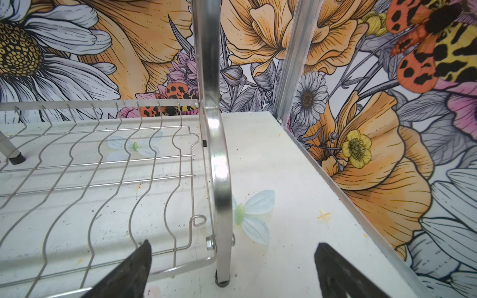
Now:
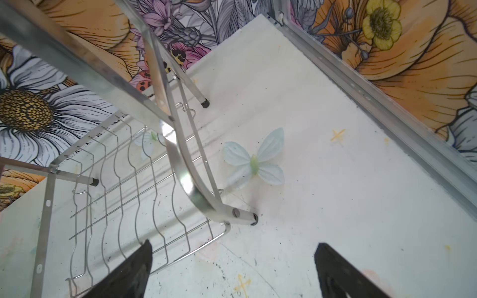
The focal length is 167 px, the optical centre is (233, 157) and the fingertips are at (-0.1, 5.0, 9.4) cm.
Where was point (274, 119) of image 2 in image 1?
[267, 181]
